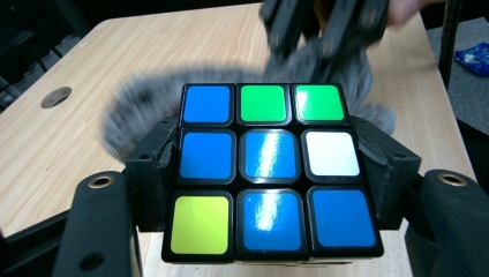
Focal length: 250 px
The blue packet and the grey fuzzy cloth: which one is nearer to the camera?
Answer: The grey fuzzy cloth
For my lab report, what is the width of the scrambled puzzle cube?
Answer: 6.0 centimeters
